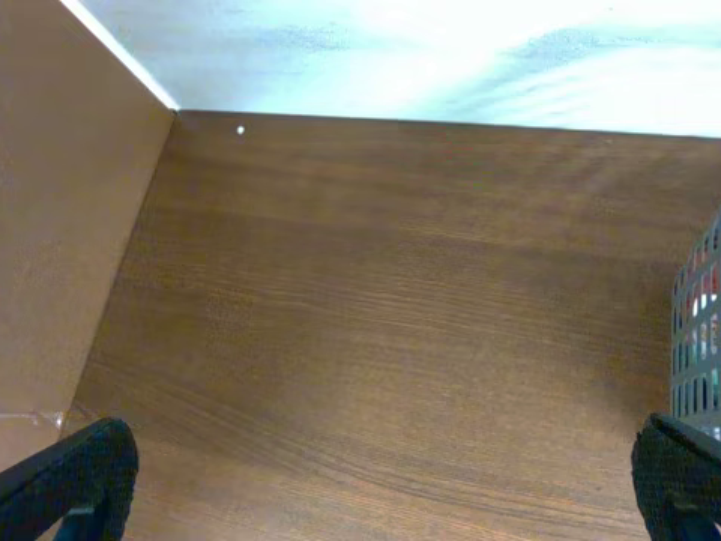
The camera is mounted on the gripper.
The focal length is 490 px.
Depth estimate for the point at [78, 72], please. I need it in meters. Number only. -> 0.576
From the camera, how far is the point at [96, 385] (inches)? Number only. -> 23.7
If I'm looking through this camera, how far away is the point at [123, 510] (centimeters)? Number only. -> 9.2
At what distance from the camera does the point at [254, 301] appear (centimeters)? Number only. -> 58.2
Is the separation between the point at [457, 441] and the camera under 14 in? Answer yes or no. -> No
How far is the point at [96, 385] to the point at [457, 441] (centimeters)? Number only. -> 42.8
